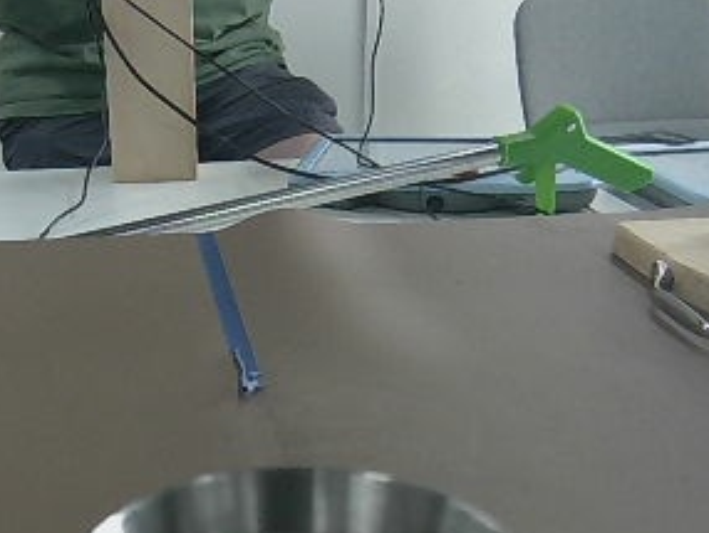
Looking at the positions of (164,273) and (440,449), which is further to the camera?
(164,273)

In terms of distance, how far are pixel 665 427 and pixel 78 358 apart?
24.0 centimetres

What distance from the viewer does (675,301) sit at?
1.767ft

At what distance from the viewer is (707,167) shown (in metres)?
1.20

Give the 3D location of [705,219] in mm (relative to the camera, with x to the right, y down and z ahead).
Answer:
(186, -24, 649)

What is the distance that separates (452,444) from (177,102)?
90.1 cm

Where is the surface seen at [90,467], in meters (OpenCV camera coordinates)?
(-0.091, 0.069, 0.390)

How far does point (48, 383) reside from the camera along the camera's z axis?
462mm

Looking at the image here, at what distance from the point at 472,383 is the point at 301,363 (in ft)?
0.24

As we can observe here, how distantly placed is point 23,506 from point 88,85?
1254mm

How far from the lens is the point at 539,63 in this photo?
218.3 centimetres

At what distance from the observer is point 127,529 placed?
0.13 m

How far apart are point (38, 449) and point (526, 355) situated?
0.21 metres

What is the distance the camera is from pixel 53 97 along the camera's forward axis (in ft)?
5.13

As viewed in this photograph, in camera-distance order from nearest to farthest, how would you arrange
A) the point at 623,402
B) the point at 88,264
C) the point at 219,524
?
1. the point at 219,524
2. the point at 623,402
3. the point at 88,264

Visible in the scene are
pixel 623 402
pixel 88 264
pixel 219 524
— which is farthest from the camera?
pixel 88 264

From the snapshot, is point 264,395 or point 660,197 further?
point 660,197

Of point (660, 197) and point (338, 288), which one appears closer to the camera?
point (338, 288)

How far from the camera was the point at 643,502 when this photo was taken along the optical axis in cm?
37.9

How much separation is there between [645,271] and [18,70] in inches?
46.69

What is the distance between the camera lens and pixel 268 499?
0.14m

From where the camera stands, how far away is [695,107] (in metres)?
2.33

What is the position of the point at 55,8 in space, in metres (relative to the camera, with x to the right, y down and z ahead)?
(-0.398, -0.343, 1.549)
